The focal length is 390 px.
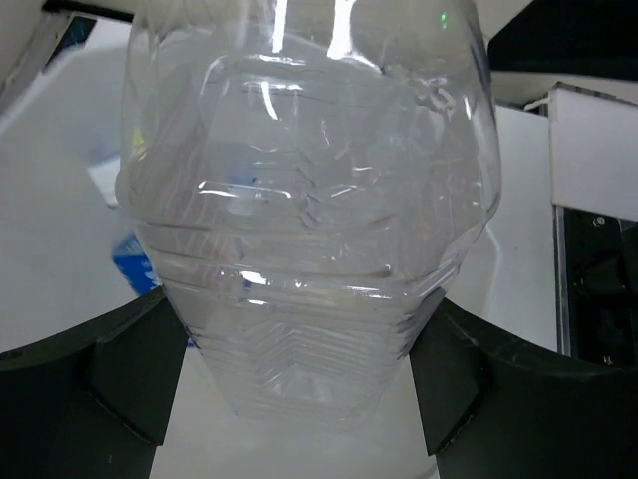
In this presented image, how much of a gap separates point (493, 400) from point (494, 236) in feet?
1.515

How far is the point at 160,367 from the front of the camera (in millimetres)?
118

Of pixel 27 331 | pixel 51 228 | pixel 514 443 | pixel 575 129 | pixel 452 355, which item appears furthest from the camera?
pixel 575 129

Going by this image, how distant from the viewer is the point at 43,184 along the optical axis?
452mm

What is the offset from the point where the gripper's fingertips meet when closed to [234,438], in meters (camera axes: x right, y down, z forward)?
(-0.070, 0.174, 0.232)

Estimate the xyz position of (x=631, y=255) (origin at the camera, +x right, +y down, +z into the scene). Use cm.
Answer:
(32.6, 1.3, 39.4)

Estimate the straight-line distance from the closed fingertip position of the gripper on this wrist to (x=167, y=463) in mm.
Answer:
319

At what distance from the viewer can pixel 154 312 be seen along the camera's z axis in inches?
4.38

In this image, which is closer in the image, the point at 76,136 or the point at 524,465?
the point at 524,465

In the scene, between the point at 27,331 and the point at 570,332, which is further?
the point at 570,332

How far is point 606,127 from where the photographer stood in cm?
55.8

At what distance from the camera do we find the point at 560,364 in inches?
2.66

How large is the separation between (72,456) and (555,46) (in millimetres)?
188

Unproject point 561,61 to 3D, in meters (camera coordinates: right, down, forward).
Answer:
(0.091, -0.066, 0.141)

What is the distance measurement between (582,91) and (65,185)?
717 millimetres

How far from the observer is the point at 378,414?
40.3 cm

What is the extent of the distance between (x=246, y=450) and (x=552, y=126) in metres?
0.575

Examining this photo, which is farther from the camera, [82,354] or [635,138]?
[635,138]

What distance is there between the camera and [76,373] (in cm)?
7.7

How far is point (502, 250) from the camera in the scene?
1.581 feet

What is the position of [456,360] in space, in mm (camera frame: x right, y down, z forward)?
(34, 27, 91)

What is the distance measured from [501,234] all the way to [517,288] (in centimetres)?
7.1

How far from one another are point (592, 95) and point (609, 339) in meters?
0.362

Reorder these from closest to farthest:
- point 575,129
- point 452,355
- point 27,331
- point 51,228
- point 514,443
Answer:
point 514,443 < point 452,355 < point 27,331 < point 51,228 < point 575,129

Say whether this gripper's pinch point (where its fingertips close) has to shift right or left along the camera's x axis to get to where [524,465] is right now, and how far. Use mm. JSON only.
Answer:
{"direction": "right", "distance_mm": 42}

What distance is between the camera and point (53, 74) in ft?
1.658

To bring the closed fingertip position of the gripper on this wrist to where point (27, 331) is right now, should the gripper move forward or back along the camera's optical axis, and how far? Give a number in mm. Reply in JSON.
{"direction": "forward", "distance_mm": 246}
